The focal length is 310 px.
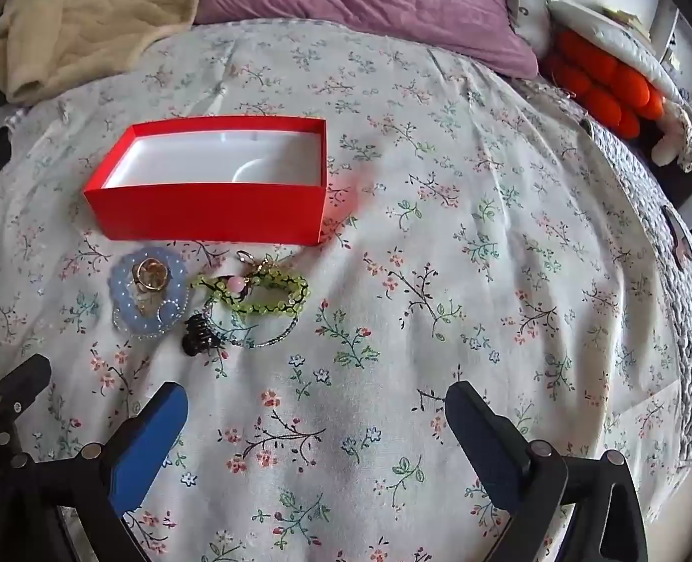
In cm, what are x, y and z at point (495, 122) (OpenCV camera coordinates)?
(22.3, -23.4, 36.8)

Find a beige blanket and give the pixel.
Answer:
[95,14]

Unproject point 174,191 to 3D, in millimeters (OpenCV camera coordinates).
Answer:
(-109, -60, 170)

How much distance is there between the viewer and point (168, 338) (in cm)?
17.2

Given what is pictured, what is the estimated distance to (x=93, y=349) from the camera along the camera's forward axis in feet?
0.51

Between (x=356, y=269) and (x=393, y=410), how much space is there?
0.326ft

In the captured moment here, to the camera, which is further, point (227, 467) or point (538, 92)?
point (538, 92)

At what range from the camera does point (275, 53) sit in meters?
0.35

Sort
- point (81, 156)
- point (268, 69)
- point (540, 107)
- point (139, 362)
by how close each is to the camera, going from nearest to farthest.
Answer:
point (139, 362), point (81, 156), point (268, 69), point (540, 107)

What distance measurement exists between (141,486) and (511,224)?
330 mm

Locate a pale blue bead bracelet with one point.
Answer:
[122,279]

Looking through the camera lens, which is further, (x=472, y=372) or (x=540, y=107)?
(x=540, y=107)

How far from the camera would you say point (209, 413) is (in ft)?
0.50

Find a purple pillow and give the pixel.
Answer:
(369, 5)

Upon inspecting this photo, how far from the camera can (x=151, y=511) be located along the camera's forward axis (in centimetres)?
11.1

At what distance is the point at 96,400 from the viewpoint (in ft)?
0.45

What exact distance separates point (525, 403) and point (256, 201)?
0.23m

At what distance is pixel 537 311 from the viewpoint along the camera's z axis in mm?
221

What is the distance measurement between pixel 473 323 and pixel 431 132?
238mm

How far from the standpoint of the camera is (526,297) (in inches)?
8.97

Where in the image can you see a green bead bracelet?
[259, 291]
